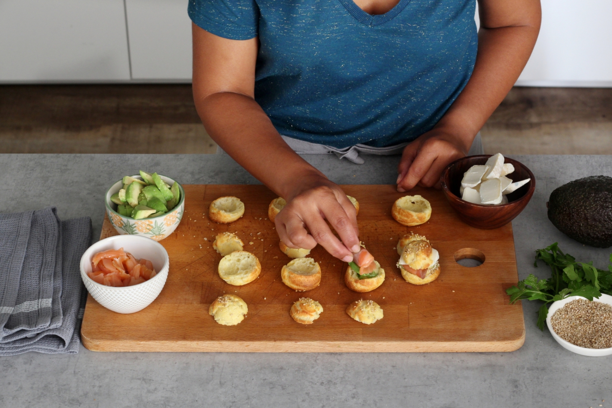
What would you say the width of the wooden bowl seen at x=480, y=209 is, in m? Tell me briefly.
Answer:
The estimated width of the wooden bowl seen at x=480, y=209 is 0.112 meters.
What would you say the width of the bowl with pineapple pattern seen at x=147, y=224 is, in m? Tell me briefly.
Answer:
The estimated width of the bowl with pineapple pattern seen at x=147, y=224 is 0.096 meters.
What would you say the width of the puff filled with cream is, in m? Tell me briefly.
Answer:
The estimated width of the puff filled with cream is 0.053 meters.
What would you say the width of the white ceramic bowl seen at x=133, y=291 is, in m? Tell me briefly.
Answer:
The estimated width of the white ceramic bowl seen at x=133, y=291 is 0.102 meters.
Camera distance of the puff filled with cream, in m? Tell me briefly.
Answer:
The puff filled with cream sits 1.061 meters from the camera.
